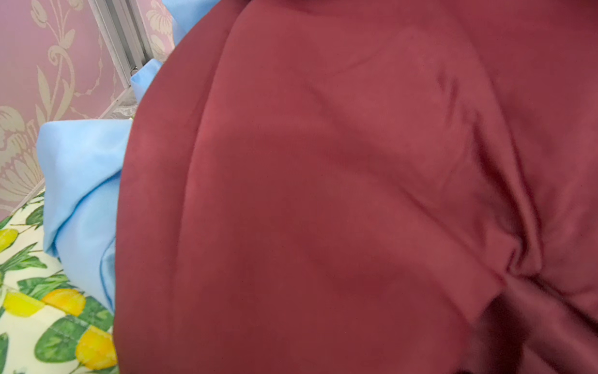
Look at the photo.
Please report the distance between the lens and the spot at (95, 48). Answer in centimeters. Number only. 39.5
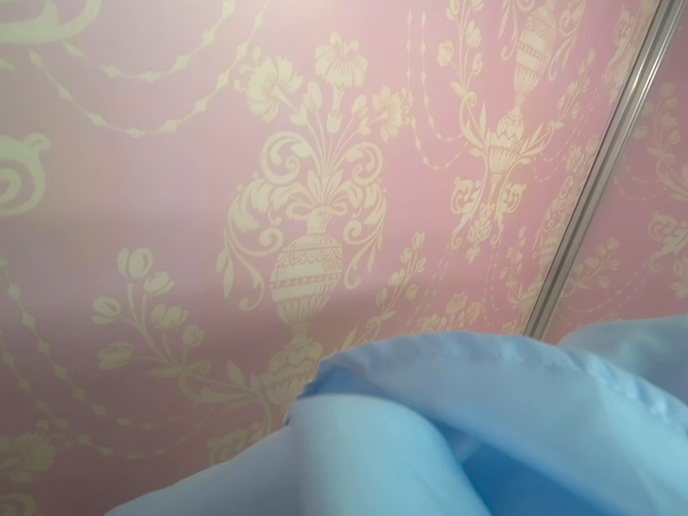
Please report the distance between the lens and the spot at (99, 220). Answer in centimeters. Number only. 26.6
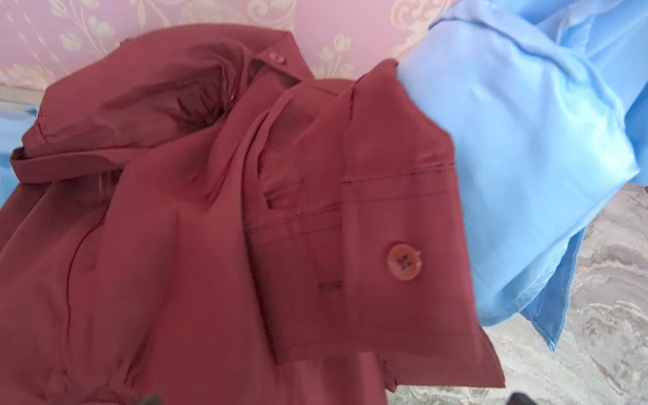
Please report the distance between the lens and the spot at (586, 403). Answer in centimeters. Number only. 44.9
